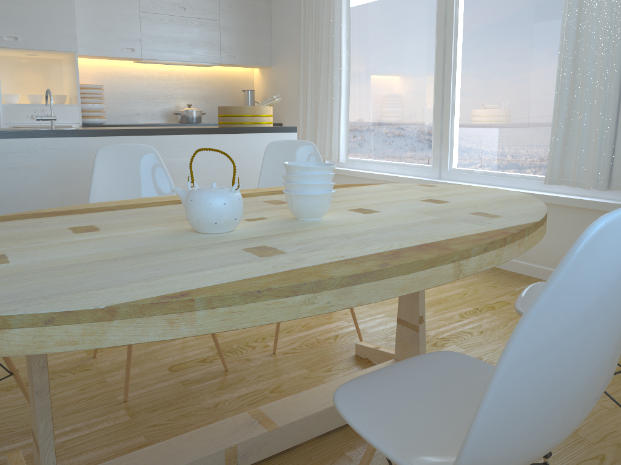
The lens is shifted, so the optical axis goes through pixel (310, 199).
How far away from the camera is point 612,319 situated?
767 mm

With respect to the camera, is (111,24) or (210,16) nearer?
(111,24)

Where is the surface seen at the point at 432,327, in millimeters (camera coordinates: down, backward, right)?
(627, -2615, 595)

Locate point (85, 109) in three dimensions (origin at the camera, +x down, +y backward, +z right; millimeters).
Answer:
(-804, -4855, -2032)

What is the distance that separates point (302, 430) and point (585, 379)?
42.0 inches

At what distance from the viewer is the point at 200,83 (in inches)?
226

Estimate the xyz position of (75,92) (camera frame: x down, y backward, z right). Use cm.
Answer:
(-90, -457, -200)

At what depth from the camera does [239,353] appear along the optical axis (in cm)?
232

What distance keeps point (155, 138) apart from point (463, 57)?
2226 mm

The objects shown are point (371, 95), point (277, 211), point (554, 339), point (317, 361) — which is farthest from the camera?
point (371, 95)

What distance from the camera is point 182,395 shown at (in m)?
1.97

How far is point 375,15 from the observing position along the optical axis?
4.53 meters

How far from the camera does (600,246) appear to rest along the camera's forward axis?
68 centimetres

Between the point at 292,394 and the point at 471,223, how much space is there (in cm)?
98

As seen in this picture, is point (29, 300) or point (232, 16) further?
point (232, 16)

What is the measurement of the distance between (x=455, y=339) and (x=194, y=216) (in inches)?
63.3

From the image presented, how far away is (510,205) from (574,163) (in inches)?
60.9

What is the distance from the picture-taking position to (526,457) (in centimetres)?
81

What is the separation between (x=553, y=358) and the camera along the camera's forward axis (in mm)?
728

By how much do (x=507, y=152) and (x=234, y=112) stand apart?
1.85 m

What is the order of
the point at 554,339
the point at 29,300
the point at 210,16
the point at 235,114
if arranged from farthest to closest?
the point at 210,16
the point at 235,114
the point at 29,300
the point at 554,339

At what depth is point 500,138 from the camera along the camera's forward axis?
3.65m

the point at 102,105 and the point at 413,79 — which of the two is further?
the point at 102,105
